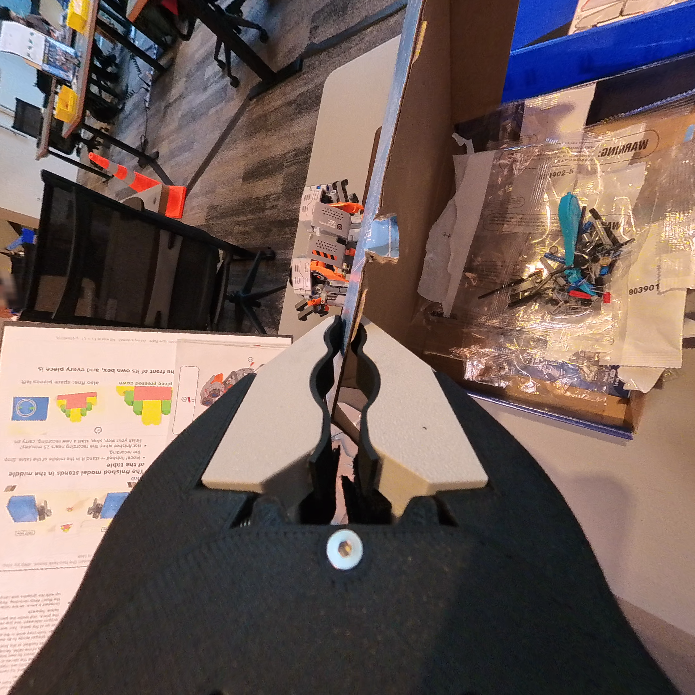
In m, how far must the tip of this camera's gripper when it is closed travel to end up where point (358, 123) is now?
0.540

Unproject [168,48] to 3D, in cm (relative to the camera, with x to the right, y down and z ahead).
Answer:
(-207.1, -345.5, 336.8)

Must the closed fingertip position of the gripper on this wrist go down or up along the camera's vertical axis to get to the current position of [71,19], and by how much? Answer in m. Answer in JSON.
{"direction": "up", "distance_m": 3.137}

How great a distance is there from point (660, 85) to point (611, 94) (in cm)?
3.4

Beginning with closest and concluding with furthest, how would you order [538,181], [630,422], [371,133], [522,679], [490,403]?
[522,679] → [630,422] → [538,181] → [490,403] → [371,133]

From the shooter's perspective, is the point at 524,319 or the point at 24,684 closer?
the point at 24,684

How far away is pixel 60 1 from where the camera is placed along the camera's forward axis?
369.7cm

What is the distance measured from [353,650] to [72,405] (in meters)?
0.377

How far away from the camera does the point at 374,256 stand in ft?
0.401

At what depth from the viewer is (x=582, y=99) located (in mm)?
281

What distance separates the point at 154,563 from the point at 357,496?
1.386 ft

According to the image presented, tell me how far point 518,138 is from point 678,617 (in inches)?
18.71

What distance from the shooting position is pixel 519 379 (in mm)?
303

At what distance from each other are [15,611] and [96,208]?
1091 mm

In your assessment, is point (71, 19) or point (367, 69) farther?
point (71, 19)

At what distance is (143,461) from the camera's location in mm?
299

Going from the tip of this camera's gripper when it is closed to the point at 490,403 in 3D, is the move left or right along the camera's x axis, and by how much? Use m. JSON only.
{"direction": "right", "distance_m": 0.174}

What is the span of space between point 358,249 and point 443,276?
254 millimetres

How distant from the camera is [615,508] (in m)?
0.284

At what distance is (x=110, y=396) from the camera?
0.299 m

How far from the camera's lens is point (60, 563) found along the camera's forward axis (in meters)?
0.281

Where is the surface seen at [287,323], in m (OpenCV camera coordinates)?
(-0.123, -0.049, 0.597)

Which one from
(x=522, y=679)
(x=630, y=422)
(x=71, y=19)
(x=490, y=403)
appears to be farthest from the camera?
(x=71, y=19)

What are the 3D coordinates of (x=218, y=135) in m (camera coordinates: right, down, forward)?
(-1.090, -1.792, 2.470)

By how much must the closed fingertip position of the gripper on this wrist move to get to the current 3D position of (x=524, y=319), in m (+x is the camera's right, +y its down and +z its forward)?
(0.180, -0.013, 0.145)

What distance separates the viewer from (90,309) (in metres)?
0.994

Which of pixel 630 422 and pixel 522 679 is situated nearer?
pixel 522 679
